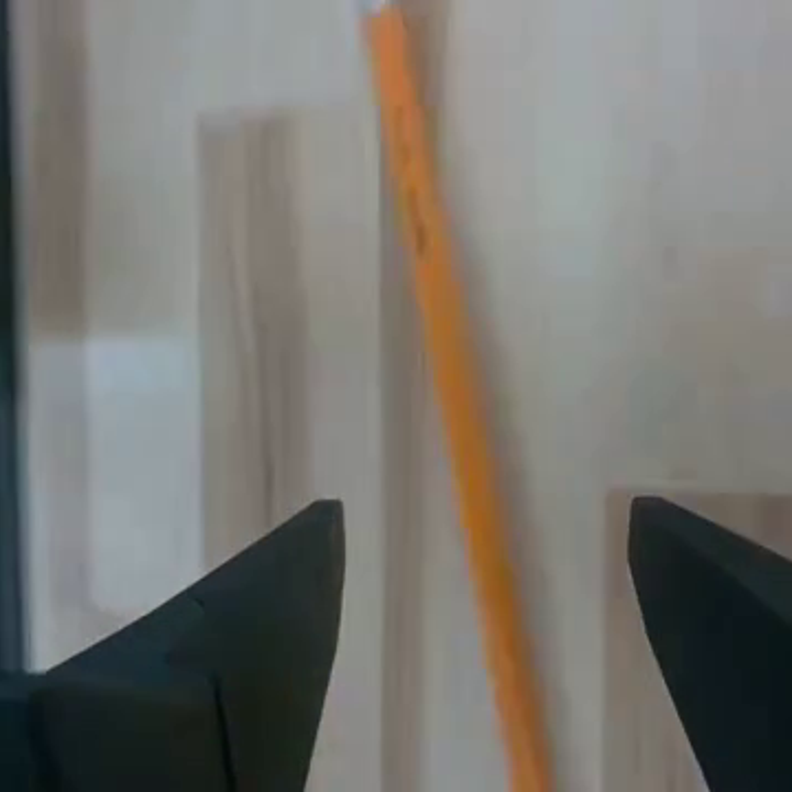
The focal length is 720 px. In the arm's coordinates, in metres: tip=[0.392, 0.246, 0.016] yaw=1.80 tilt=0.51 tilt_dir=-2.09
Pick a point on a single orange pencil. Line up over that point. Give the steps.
Single orange pencil: pixel (449, 397)
Where the gripper would land: (523, 499)
Gap right in the picture: about -0.012 m
Gap up in the picture: about 0.018 m
Picture right, in the arm's axes = (cos(yaw), sin(yaw)) = (cos(1.80), sin(1.80)) = (-0.227, 0.974)
Picture up, in the arm's axes = (-sin(yaw), cos(yaw)) = (-0.974, -0.227)
Move = gap right * picture right + gap up * picture up = -0.012 * (-0.227, 0.974) + 0.018 * (-0.974, -0.227) = (-0.015, -0.016) m
New position = tip + move = (0.392, 0.246) + (-0.015, -0.016) = (0.377, 0.230) m
Distance to move = sqrt((-0.015)^2 + (-0.016)^2) = 0.022 m
Lined up already (within 0.02 m)? 0.022 >= 0.02, so no
